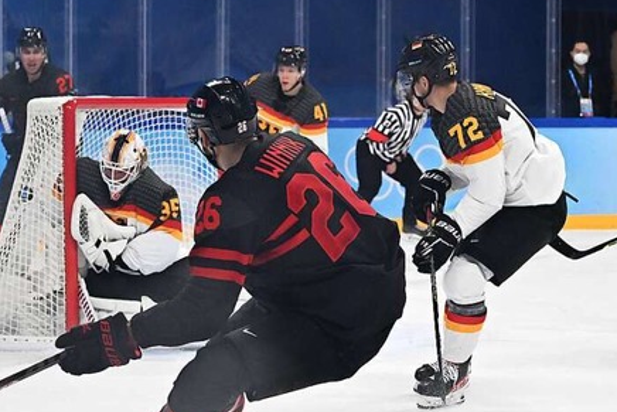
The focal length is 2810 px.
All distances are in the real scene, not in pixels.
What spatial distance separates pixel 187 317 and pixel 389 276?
1.81 ft

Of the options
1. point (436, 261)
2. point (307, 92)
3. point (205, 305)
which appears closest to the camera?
point (205, 305)

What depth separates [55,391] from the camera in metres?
7.72

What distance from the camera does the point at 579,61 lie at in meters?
18.6

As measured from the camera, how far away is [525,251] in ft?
24.7

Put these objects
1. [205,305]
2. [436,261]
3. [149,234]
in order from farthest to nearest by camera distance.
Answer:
1. [149,234]
2. [436,261]
3. [205,305]

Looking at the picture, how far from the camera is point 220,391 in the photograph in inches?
202

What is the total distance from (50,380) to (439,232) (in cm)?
142

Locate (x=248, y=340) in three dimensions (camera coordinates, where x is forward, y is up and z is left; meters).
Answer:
(5.24, -0.25, 0.11)

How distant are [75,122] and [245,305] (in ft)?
11.5

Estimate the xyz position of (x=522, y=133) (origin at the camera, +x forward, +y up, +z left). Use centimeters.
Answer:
(744, 19, -57)

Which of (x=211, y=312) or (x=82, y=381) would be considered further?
(x=82, y=381)

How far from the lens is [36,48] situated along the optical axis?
39.1 ft

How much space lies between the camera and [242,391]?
17.3 feet

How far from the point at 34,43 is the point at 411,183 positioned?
11.6 ft

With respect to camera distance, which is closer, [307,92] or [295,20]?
[307,92]

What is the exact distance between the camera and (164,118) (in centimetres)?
999

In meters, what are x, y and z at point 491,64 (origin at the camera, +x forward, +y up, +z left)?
(19.83, 1.00, -1.30)

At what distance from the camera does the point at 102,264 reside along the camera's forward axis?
29.8 feet

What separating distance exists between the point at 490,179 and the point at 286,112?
6.08 m

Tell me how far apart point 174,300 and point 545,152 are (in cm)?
277

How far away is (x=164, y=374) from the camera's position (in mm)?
8276

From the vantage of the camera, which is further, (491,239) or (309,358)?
(491,239)
